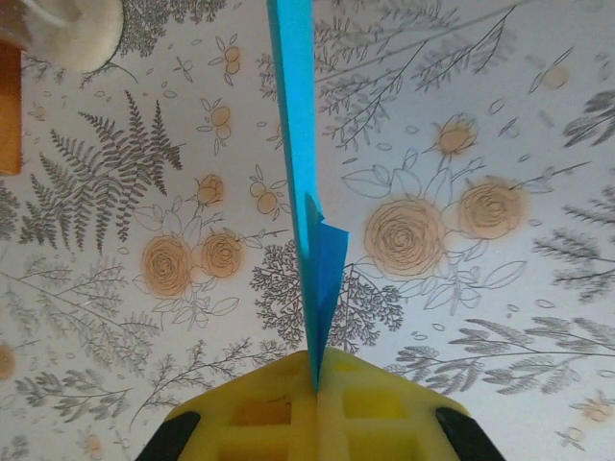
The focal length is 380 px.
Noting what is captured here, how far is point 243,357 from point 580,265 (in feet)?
0.582

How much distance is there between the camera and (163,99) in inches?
9.36

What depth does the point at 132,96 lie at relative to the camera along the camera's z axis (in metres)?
0.247

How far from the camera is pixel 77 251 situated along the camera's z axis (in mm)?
263

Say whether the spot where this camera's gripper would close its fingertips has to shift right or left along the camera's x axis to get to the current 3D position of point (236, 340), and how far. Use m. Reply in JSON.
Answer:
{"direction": "left", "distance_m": 0.045}

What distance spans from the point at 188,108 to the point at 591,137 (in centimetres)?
21.3

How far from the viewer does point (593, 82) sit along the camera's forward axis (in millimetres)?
162

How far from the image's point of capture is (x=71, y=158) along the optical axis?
26.5 cm

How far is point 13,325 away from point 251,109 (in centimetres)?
24.9

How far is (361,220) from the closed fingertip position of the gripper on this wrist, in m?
0.112

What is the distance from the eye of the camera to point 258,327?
0.706 ft

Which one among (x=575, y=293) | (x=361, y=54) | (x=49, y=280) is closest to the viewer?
(x=575, y=293)

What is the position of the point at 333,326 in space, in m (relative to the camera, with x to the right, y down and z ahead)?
(0.012, 0.051, 0.200)

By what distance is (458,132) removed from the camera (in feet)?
0.591

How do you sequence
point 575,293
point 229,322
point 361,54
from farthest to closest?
point 229,322
point 361,54
point 575,293

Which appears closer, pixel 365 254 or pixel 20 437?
pixel 365 254

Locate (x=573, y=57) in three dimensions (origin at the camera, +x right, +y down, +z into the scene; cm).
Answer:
(11.6, -7.7, 16.4)

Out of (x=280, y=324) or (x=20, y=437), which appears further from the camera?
(x=20, y=437)

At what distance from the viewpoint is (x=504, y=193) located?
0.173 m

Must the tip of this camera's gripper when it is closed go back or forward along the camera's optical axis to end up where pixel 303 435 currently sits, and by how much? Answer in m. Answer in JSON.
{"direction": "back", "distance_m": 0.037}

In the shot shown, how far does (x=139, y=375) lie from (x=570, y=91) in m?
0.287

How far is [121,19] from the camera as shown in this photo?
0.248 metres

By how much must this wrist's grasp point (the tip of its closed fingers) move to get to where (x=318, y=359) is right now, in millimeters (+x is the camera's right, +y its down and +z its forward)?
(0, -8, -16)

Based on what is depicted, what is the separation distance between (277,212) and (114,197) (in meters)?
0.121

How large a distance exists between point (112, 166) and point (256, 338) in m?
0.152

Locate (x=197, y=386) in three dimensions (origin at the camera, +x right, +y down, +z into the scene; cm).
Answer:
(-7.0, 9.5, 22.8)

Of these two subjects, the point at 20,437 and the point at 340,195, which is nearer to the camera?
the point at 340,195
